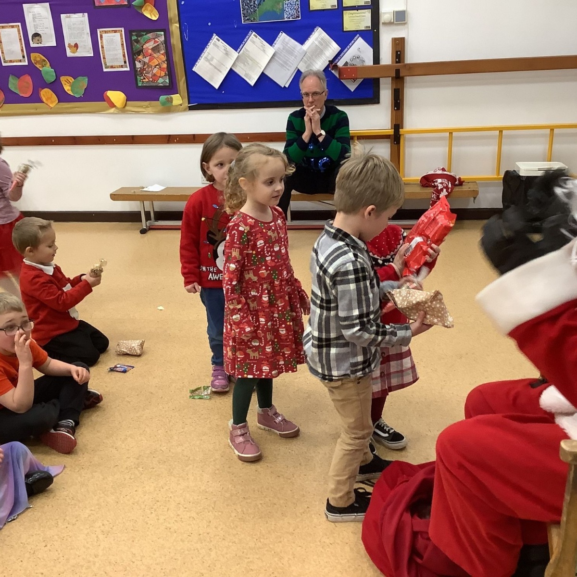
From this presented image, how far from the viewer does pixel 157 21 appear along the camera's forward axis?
432cm

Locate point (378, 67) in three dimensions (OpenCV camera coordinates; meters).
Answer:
(0.66, -1.61, 4.08)

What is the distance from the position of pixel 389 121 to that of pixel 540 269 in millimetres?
3521

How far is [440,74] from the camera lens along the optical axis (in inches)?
159

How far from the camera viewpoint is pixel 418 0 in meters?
4.01

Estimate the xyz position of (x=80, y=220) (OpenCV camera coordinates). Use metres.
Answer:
(-1.89, -0.61, 5.09)

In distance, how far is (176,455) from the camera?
2064 mm

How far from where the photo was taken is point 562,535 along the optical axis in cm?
106

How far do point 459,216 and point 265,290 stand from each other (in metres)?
3.11

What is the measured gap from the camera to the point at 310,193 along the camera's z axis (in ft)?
13.6

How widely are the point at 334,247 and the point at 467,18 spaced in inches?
130

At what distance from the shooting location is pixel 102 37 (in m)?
4.46

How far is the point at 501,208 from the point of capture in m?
4.50

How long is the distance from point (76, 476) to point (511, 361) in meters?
1.88

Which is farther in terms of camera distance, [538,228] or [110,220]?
[110,220]

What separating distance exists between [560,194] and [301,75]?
11.1ft

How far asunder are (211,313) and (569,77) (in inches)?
129

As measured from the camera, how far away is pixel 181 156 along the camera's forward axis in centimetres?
470

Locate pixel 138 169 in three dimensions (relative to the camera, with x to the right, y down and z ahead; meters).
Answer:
(-1.28, -1.02, 4.81)

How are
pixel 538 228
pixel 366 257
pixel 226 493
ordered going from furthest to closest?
1. pixel 226 493
2. pixel 366 257
3. pixel 538 228

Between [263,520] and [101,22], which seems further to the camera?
[101,22]

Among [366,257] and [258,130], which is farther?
[258,130]

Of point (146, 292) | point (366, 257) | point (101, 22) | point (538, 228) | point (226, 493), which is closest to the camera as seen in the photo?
point (538, 228)
